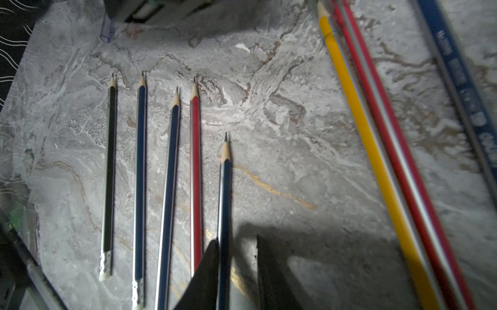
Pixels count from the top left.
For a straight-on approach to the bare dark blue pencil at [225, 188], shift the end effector 1.0 centimeters left and 1.9 centimeters up.
